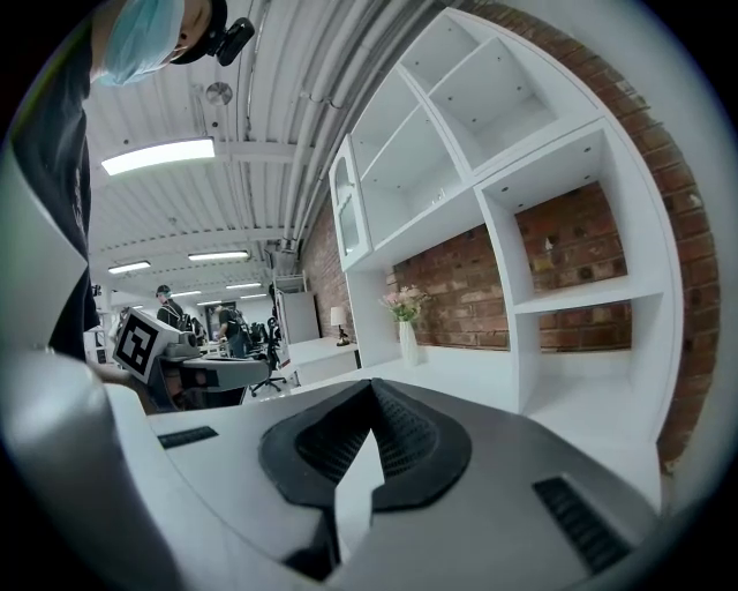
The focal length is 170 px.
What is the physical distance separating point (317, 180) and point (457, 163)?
6.291 ft

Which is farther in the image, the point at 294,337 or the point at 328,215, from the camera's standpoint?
the point at 294,337

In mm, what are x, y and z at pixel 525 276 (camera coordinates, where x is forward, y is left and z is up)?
(336, -369, 42)

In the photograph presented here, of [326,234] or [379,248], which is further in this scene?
[326,234]

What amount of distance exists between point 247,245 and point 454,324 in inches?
170.34

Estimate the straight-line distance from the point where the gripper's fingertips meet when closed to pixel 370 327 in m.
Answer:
0.811

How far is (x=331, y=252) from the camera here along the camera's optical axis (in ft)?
6.614

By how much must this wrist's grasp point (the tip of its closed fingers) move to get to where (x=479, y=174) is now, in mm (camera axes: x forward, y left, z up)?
(166, -221, 289)

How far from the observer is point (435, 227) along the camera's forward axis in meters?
0.497

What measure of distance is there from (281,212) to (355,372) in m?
3.026

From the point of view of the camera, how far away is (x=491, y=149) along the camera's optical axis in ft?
1.302

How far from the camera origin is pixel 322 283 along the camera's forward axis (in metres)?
2.481

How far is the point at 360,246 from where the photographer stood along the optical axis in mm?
689

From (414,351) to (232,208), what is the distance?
3.269 m

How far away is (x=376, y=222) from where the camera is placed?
26.37 inches

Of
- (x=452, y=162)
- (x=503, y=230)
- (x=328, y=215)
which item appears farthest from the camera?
(x=328, y=215)

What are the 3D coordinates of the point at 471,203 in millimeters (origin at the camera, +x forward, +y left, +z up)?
(363, -244, 220)

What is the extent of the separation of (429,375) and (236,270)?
5.129 metres

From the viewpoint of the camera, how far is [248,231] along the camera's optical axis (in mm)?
2919

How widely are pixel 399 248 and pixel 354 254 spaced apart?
202 millimetres

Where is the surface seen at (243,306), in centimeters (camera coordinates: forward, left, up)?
(403.1, 336.4, -33.4)

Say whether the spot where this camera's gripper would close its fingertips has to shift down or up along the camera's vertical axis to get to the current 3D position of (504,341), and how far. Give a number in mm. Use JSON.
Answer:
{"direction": "down", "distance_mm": 116}

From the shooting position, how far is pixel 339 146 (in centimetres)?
130.3

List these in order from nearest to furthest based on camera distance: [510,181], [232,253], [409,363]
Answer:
1. [510,181]
2. [409,363]
3. [232,253]

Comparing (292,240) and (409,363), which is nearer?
(409,363)

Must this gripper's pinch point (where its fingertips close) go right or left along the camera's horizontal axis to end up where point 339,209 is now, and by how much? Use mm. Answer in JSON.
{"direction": "left", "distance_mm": 153}

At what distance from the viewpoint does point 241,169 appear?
1564mm
